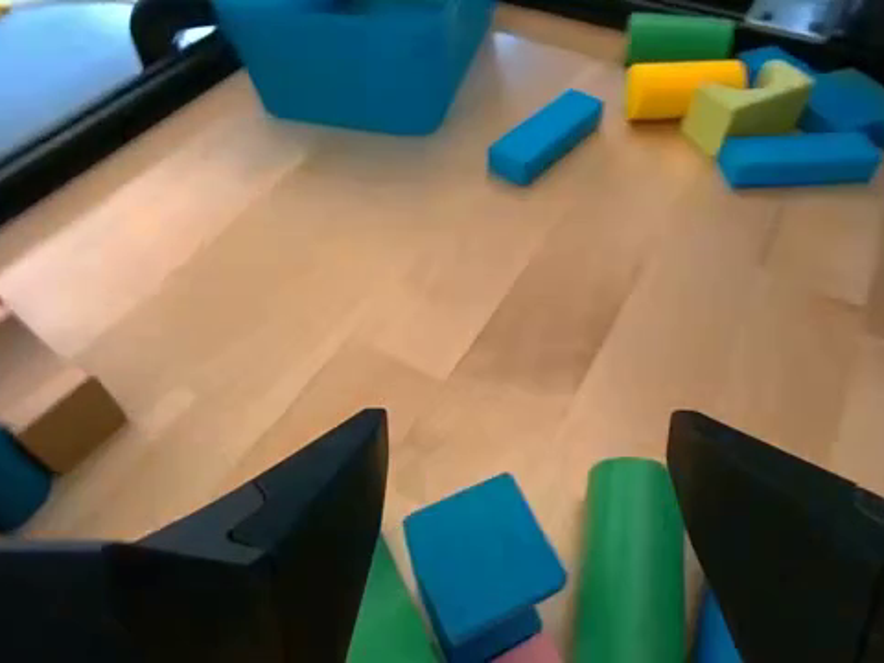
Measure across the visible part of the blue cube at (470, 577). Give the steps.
True size: about 3.2 cm
Edges: (422, 599), (550, 543)
Apparent size = sqrt((550 - 422)^2 + (599 - 543)^2) = 140 px
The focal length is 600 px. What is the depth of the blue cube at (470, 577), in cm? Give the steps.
Depth = focal length * true size / apparent size = 600 * 3.2 / 140 = 13.7 cm
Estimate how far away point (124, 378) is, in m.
0.24
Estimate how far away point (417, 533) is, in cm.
14.2
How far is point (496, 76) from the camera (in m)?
0.38
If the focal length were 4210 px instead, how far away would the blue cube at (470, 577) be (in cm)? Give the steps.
Depth = focal length * true size / apparent size = 4210 * 3.2 / 140 = 96.2 cm
